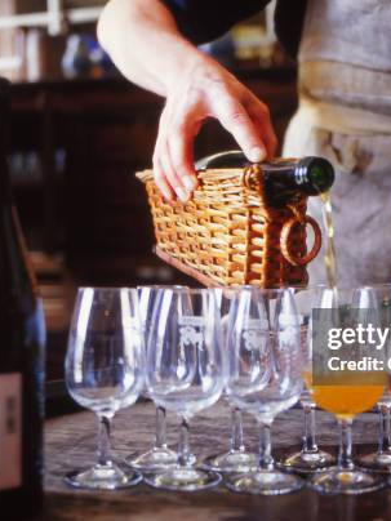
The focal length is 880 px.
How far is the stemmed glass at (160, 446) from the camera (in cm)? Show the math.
Endpoints: (152, 286), (152, 471)
Actual span ≈ 22.6 cm
Apparent span = 471 − 286 = 185 px
Distance = focal length × actual span / apparent span = 880 × 22.6 / 185 = 107.5 cm
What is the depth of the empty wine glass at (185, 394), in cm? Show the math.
Endpoints: (184, 288), (184, 491)
Actual span ≈ 23.4 cm
Apparent span = 491 − 288 = 203 px
Distance = focal length × actual span / apparent span = 880 × 23.4 / 203 = 101.4 cm
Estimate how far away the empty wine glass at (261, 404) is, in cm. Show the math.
Endpoints: (267, 293), (265, 494)
Actual span ≈ 23.3 cm
Apparent span = √((267 − 265)² + (494 − 293)²) = 201 px
Distance = focal length × actual span / apparent span = 880 × 23.3 / 201 = 102.0 cm
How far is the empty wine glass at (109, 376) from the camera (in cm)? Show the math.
Endpoints: (104, 287), (104, 489)
Actual span ≈ 22.7 cm
Apparent span = 489 − 287 = 202 px
Distance = focal length × actual span / apparent span = 880 × 22.7 / 202 = 98.9 cm
